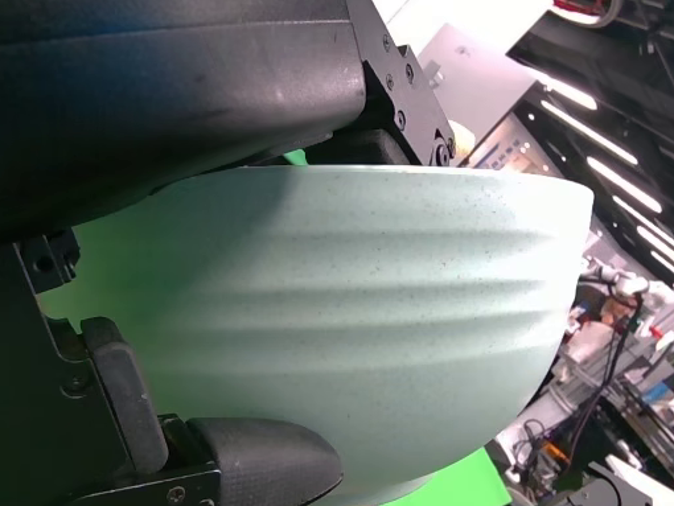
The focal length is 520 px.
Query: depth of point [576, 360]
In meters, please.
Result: Estimated at 2.342m.
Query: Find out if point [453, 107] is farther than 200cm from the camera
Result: no
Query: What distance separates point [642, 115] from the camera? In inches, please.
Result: Depth: 162.9in.
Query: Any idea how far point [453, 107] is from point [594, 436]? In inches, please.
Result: Close to 79.1in.
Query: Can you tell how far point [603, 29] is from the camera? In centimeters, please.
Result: 375.2cm or so.
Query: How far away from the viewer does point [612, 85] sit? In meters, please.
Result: That's 4.028m.
